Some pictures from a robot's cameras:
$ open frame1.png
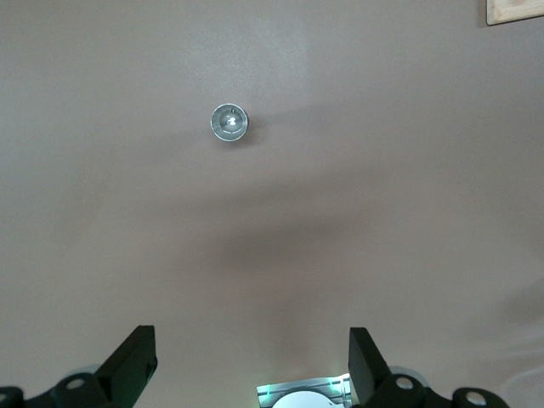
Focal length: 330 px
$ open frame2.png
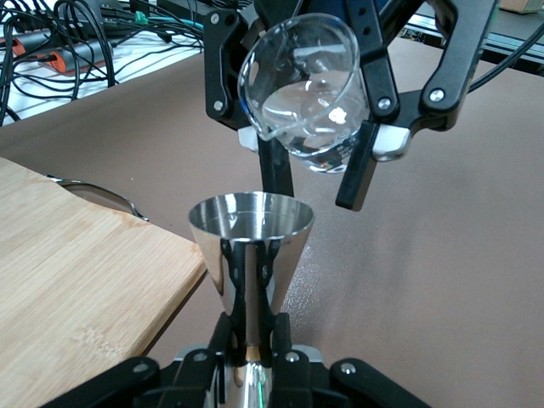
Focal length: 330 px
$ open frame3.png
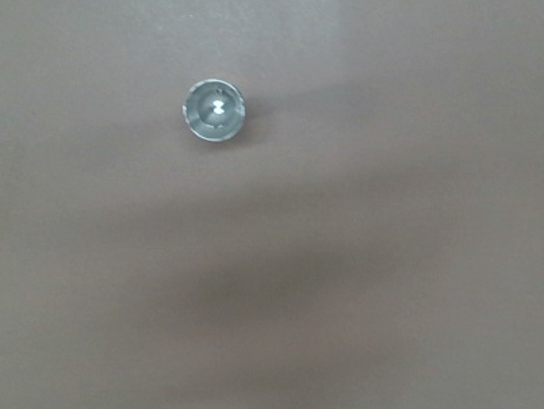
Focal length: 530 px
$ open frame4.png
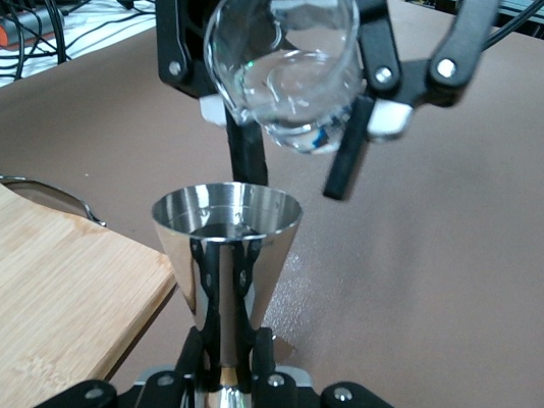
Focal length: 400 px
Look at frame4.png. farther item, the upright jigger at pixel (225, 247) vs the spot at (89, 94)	spot at (89, 94)
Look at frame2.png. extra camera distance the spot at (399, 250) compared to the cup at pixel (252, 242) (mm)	200
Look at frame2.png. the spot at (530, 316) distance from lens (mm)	270
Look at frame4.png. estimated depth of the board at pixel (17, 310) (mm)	207
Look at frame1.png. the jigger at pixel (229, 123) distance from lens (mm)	529
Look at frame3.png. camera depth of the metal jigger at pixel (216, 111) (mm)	502
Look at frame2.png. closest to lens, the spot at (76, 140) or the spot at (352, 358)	spot at (352, 358)
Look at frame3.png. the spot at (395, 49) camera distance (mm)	522
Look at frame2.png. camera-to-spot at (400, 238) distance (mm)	318
